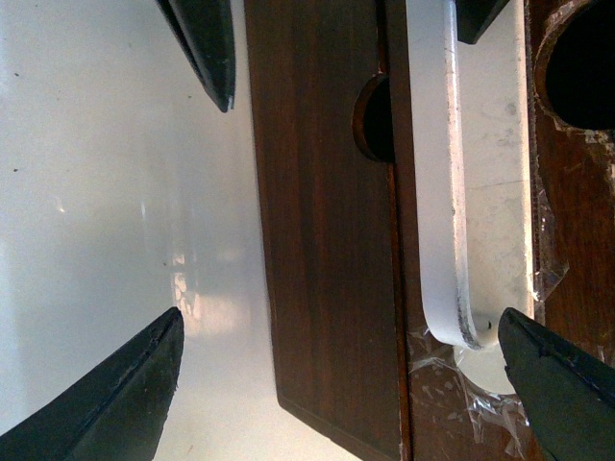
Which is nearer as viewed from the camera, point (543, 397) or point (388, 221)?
point (543, 397)

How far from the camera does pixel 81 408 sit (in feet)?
0.216

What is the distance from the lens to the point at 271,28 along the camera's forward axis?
23.0cm

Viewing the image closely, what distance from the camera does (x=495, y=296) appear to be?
13.2cm

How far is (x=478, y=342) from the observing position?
120 mm

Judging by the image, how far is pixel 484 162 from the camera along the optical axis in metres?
0.130

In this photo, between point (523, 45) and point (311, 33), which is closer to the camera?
point (523, 45)

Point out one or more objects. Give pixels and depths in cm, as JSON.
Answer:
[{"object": "half-round notch", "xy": [374, 120], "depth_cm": 17.2}]

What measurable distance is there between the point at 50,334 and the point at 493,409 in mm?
205

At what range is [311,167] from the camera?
0.209 meters

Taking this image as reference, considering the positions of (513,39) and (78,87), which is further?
(78,87)

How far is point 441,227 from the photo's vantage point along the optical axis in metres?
0.117

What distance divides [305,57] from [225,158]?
0.083 m

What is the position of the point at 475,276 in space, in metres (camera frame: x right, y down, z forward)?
(0.060, 0.015, 0.136)

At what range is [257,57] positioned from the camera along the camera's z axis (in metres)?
0.248

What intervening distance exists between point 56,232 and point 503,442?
0.221 metres

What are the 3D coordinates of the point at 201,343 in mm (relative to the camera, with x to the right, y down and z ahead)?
(-67, 68, 239)

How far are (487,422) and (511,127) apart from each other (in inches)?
4.29
